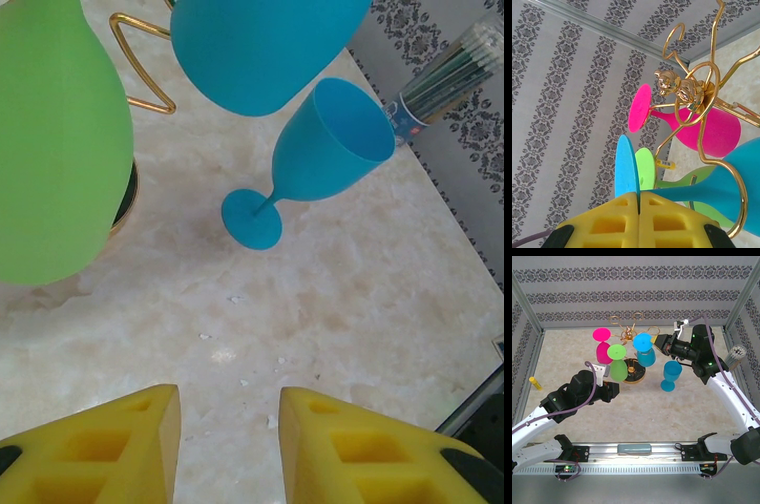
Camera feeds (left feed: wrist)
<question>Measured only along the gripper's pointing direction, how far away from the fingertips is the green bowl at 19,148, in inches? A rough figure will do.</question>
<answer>About 2 inches.</answer>
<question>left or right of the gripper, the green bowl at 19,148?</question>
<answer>I'm going with left.</answer>
